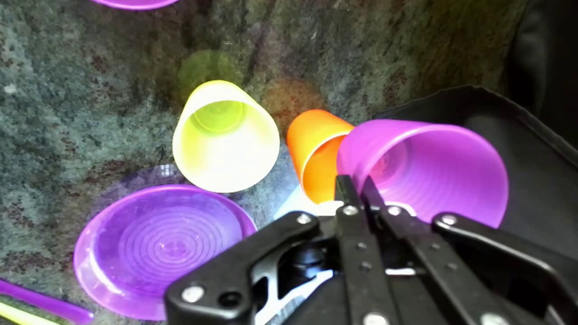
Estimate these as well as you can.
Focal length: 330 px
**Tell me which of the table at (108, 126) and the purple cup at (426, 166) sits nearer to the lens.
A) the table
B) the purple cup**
B) the purple cup

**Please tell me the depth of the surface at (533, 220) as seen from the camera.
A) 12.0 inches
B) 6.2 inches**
A) 12.0 inches

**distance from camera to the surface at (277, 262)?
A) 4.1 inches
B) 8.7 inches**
A) 4.1 inches

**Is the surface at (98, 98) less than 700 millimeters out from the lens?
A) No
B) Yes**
B) Yes

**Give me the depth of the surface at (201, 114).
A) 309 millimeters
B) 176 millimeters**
A) 309 millimeters

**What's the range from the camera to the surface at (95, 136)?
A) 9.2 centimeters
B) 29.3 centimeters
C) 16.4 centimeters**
B) 29.3 centimeters

